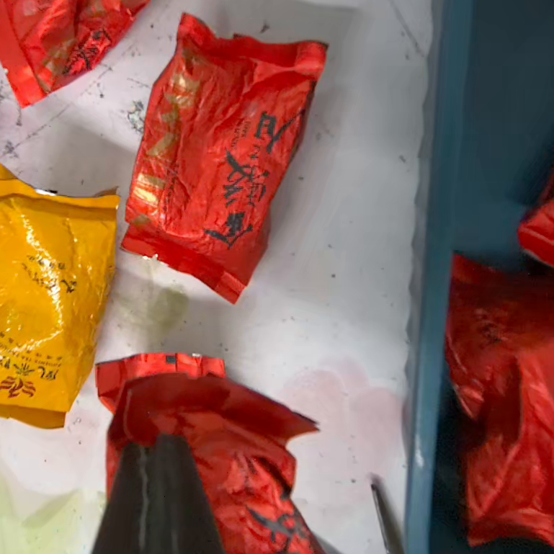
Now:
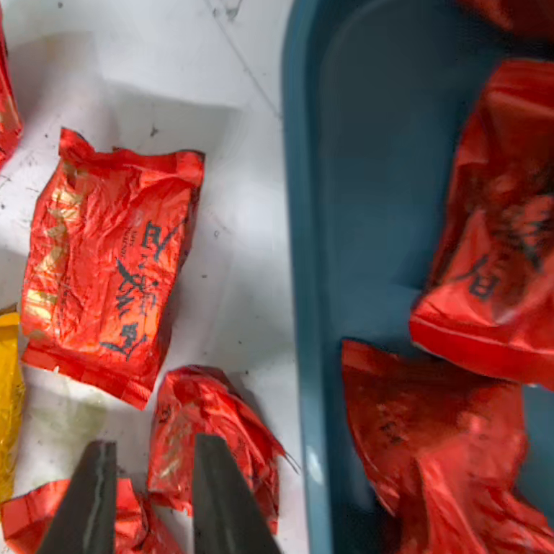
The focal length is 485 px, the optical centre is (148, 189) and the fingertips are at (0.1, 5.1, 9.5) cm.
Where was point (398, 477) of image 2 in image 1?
[489, 378]
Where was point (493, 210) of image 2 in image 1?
out of view
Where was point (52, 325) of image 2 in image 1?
[159, 210]
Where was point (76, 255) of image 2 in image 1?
[185, 143]
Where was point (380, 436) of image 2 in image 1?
[477, 337]
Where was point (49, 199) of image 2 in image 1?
[166, 84]
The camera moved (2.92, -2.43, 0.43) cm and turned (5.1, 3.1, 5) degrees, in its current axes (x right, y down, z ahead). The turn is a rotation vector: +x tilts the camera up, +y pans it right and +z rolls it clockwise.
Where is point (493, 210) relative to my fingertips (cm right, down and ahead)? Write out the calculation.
In image 1: out of view, so can't triangulate
Depth by eye ≈ 15.3 cm
Right of the camera = (x − centre x) × depth / focal length = (493 − 148) × 15.3 / 485 = 10.9 cm
Down from the camera = (y − centre y) × depth / focal length = (210 − 189) × 15.3 / 485 = 0.7 cm
Offset = (right, down, depth) − fingertips = (10.9, 0.7, 15.3) − (0.1, 5.1, 9.5) = (10.8, -4.4, 5.8) cm
Between the fingers? no
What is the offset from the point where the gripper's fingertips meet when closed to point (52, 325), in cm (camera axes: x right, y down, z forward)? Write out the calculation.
In image 1: (159, 210)
Lens distortion: small
With the camera's turn undone = (159, 210) rotated by (-5.1, -3.1, -5) degrees = (136, 254)
Disparity in x = 136 − 52 = 84 px
Pixels from centre = 136 − 148 = -12 px
Depth = (focal length × move right − pixels from centre × move ahead) / disparity = (485 × 2.92 − (-12) × 0.43) / 84 = (1416.2 − (-5.16)) / 84 = 1421.36 / 84 = 16.9 cm
Right of the camera ≈ -3.4 cm
Down from the camera ≈ 4.5 cm
Offset = (right, down, depth) − fingertips = (-3.4, 4.5, 16.9) − (0.1, 5.1, 9.5) = (-3.5, -0.6, 7.4) cm
Between the fingers? no
